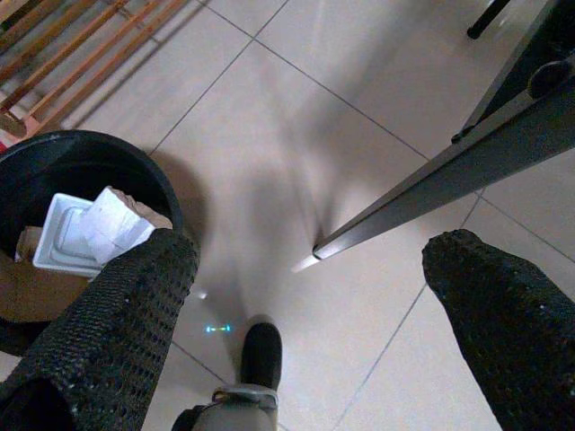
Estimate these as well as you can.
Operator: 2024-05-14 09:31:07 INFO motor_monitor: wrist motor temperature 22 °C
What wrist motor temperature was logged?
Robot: The logged wrist motor temperature was 22 °C.
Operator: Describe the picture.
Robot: Two black mesh-textured gripper fingers hang over a pale tiled floor, with a black bin of discarded packaging on the left, a dark metal leg on the right and a person's shoe at the bottom.
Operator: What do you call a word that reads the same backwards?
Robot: A palindrome
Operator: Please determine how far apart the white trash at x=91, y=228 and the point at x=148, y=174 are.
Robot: Best guess: 121mm.
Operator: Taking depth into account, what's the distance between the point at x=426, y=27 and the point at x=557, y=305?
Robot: I get 883mm.
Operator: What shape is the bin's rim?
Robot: The bin's rim is round.
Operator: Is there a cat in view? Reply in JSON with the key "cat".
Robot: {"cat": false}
